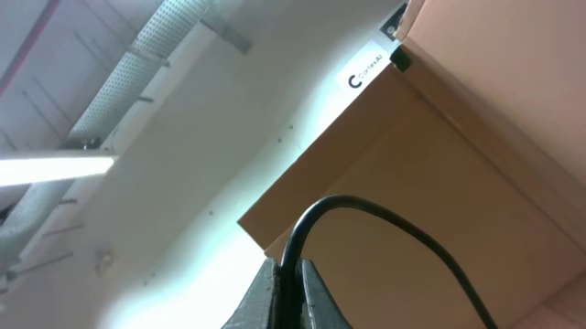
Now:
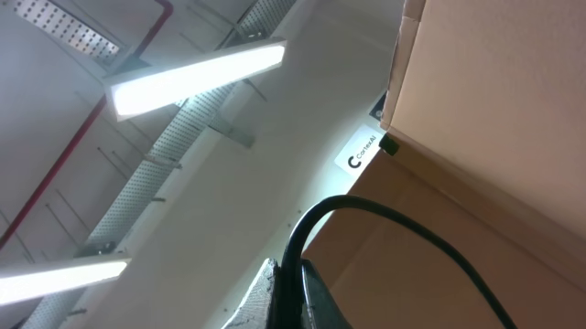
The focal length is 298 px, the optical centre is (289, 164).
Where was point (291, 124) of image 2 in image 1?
[293, 31]
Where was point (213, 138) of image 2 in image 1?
[206, 36]
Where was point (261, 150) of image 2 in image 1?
[257, 57]
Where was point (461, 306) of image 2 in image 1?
[439, 230]
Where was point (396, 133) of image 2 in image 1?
[412, 46]
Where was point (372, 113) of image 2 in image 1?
[383, 29]
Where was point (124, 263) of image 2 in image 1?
[111, 160]
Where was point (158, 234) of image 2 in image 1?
[146, 135]
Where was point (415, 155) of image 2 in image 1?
[427, 74]
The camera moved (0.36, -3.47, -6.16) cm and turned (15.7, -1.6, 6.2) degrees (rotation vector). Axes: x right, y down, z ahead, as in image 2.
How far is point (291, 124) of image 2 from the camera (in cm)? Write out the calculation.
Same point in image 1: (293, 31)
Lens distortion: small
Corrected for the turn = (293, 31) rotated by (-15.7, 1.6, -6.2) degrees = (292, 120)
Disparity in y = 120 - 124 = -4 px, too small to triangulate
Estimated depth ~ 267.1 cm
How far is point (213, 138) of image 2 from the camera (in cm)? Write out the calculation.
Same point in image 1: (206, 36)
Lens distortion: small
Corrected for the turn = (206, 36) rotated by (-15.7, 1.6, -6.2) degrees = (212, 133)
Disparity in y = 133 - 138 = -5 px, too small to triangulate
Estimated depth ~ 275.1 cm
